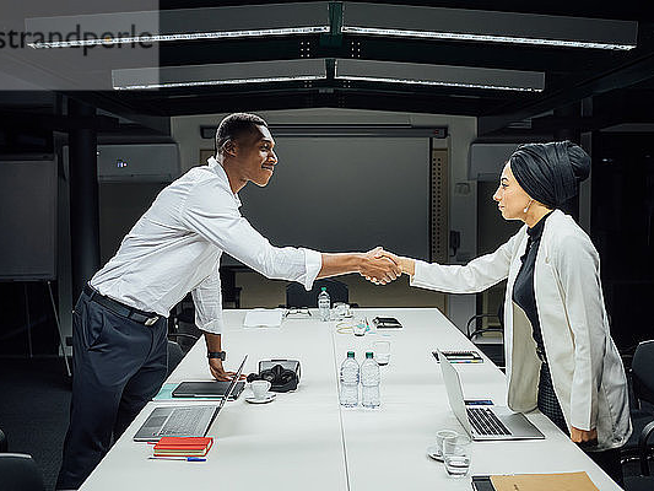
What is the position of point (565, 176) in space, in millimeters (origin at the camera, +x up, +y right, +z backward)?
(255, 877, -2733)

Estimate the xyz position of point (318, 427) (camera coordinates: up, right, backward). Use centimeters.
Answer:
(-68, -3, -279)

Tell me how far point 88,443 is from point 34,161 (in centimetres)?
509

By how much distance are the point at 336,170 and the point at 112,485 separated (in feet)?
21.1

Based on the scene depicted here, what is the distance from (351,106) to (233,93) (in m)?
1.74

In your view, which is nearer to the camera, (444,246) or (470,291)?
(470,291)

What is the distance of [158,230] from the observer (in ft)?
10.4

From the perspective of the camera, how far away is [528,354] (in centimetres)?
283

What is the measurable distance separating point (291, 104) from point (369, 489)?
6198 millimetres

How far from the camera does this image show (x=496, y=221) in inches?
341

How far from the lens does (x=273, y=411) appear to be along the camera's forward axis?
3019mm

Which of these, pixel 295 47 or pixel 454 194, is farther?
pixel 454 194

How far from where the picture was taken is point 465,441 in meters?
2.35

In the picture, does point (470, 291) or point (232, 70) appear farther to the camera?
point (232, 70)

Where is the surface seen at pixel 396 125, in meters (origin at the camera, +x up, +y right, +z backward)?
(1.34, 0.78, -8.35)

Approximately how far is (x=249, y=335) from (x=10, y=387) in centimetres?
334

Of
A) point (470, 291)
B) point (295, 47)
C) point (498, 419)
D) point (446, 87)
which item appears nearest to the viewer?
point (498, 419)

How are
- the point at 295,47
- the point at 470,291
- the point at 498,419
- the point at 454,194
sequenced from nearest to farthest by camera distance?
1. the point at 498,419
2. the point at 470,291
3. the point at 295,47
4. the point at 454,194

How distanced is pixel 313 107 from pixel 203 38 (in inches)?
172

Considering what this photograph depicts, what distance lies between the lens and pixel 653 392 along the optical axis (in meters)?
3.89

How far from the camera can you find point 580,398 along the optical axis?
8.32 feet

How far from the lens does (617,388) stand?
263 centimetres

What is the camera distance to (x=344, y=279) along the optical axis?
882 cm
